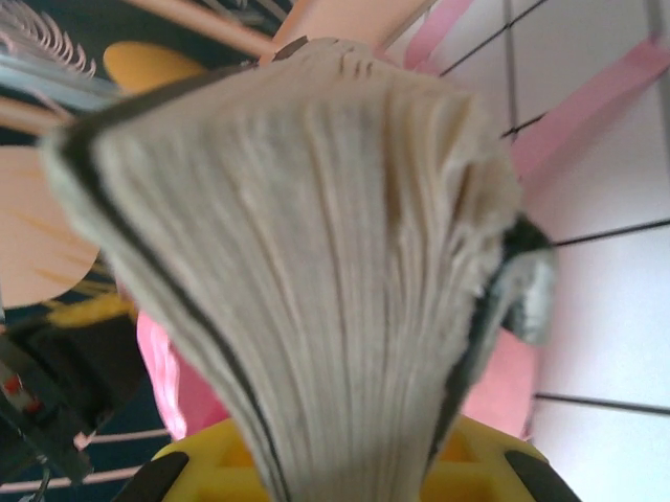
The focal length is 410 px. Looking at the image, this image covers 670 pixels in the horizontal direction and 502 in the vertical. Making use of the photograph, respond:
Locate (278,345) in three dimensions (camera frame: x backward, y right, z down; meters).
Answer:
(-0.052, -0.007, 0.011)

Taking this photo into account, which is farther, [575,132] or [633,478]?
[575,132]

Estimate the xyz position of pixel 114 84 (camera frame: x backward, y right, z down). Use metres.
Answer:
(-0.698, -0.375, -0.292)

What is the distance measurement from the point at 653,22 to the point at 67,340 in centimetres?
38.5

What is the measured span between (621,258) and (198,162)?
0.27m

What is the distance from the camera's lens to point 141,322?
23.6 cm

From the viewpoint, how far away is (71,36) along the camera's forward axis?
1.953 feet

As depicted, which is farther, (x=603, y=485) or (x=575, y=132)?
(x=575, y=132)

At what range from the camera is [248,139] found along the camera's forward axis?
0.05 metres

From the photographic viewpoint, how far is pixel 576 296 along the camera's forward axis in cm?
26.2

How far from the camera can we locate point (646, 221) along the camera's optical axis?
0.769 ft

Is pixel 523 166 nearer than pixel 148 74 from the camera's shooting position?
Yes

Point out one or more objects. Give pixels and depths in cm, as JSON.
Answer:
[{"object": "book", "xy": [304, 240], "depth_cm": 5.1}]

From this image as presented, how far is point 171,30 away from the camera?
573 mm

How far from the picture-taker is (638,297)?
231mm

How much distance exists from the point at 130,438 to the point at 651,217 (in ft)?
2.41

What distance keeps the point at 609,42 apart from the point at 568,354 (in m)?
0.21

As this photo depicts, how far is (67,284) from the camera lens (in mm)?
653
